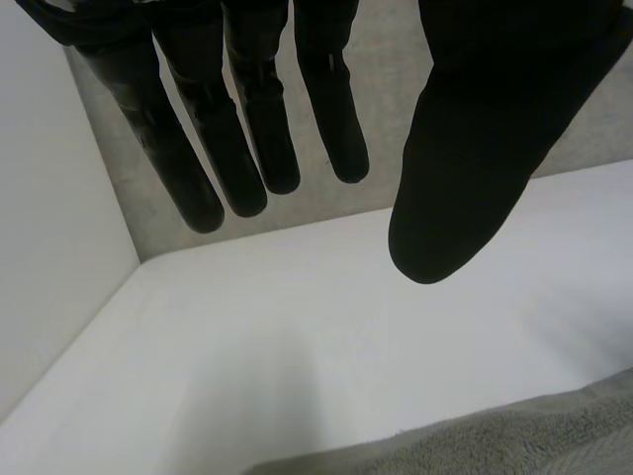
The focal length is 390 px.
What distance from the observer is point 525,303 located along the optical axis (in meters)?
0.382

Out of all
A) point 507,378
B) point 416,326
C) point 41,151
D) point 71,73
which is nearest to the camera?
point 507,378

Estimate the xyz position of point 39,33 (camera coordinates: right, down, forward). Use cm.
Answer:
(-37.2, -27.8, 51.5)

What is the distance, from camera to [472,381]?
0.970ft

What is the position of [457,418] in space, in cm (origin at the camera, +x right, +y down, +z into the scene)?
(9.7, 12.2, 26.6)

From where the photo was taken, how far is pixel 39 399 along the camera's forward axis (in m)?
0.352

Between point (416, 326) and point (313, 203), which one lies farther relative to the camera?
point (313, 203)

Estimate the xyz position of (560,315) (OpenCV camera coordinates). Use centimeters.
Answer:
(22.6, 6.9, 35.8)

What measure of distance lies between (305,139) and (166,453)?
50.1 centimetres

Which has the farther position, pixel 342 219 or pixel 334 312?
pixel 342 219

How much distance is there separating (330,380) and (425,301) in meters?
0.148

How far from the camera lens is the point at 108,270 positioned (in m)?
0.556

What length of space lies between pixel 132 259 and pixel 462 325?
524 millimetres

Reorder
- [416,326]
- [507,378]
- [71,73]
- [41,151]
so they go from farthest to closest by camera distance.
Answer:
[71,73]
[41,151]
[416,326]
[507,378]

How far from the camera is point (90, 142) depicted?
58.7 cm

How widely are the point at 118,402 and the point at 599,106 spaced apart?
84.0cm

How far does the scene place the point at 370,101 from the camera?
2.091 ft

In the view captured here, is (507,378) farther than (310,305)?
No

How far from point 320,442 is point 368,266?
0.276m

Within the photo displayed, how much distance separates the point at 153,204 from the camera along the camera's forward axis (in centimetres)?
65.9

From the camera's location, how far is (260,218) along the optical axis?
26.94 inches

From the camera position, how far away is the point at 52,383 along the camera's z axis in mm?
371

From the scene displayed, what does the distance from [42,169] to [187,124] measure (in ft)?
0.742
